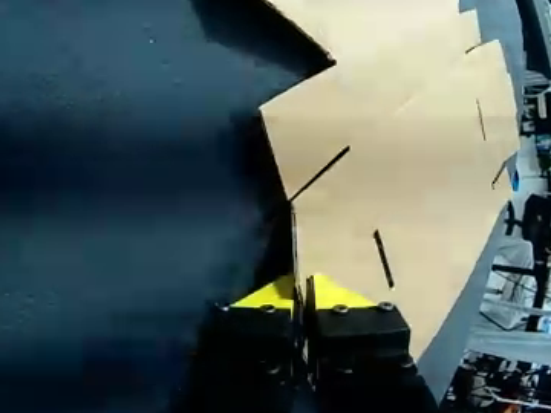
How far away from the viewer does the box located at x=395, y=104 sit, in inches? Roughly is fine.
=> Maybe 6in.
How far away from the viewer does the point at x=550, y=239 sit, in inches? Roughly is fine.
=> Maybe 92in.
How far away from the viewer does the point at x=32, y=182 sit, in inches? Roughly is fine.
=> Maybe 3in.
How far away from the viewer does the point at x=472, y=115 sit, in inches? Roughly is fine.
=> Maybe 8in.
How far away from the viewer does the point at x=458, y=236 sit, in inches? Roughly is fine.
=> Maybe 8in.
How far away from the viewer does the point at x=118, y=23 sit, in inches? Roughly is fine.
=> Maybe 3in.
